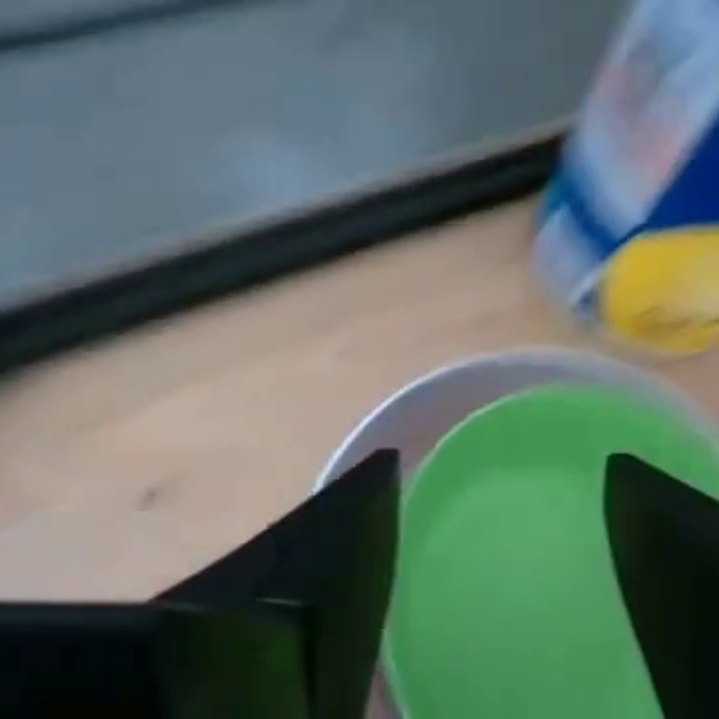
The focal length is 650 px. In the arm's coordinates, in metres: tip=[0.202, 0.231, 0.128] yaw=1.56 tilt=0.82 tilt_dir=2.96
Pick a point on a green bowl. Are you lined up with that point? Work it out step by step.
Green bowl: at (566, 530)
Going straight down, the gripper lands at: (406, 587)
Offset right in the image ≈ 0.038 m
Offset up in the image ≈ 0.007 m
Image right, in the arm's axes = (cos(yaw), sin(yaw)) = (cos(1.56), sin(1.56)) = (0.011, 1.000)
Image up, in the arm's axes = (-sin(yaw), cos(yaw)) = (-1.000, 0.011)
Move = offset right * image right + offset up * image up = 0.038 * (0.011, 1.000) + 0.007 * (-1.000, 0.011) = (-0.007, 0.038) m
Goal = tip + move = (0.202, 0.231) + (-0.007, 0.038) = (0.195, 0.269) m
Distance to move = sqrt((-0.007)^2 + 0.038^2) = 0.039 m
Lined up (within 0.02 m)? 0.039 >= 0.02, so no
